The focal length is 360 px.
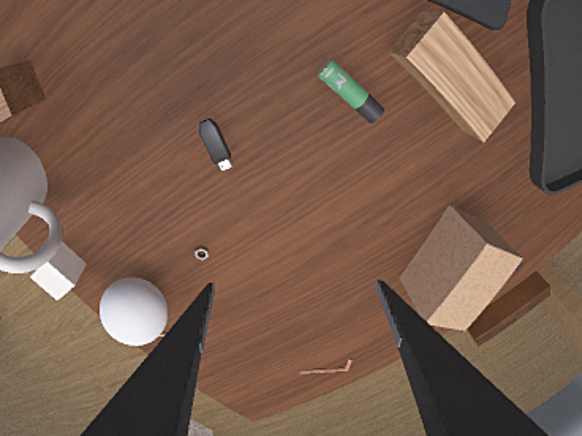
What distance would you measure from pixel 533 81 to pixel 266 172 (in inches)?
9.09

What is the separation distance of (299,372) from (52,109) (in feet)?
1.122

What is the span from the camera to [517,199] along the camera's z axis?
29.7 cm

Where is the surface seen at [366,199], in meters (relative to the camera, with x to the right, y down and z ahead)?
(0.058, -0.013, 0.273)

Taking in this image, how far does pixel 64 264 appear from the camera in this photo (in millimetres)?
251

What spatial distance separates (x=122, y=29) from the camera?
189 millimetres

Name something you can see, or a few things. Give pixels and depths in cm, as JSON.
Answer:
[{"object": "plug", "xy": [215, 144], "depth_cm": 23.1}, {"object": "ball", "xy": [133, 311], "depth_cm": 24.6}, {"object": "box", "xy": [459, 270], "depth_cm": 25.3}, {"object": "battery", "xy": [350, 90], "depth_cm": 21.5}, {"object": "block", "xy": [453, 73], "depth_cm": 19.9}]

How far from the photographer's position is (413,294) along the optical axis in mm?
293

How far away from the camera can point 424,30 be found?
0.616 ft

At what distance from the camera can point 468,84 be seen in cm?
20.4

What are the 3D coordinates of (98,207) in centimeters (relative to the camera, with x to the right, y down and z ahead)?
(-14.7, -0.4, 25.1)

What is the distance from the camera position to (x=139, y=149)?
23.2 centimetres

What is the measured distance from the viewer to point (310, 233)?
0.283 meters
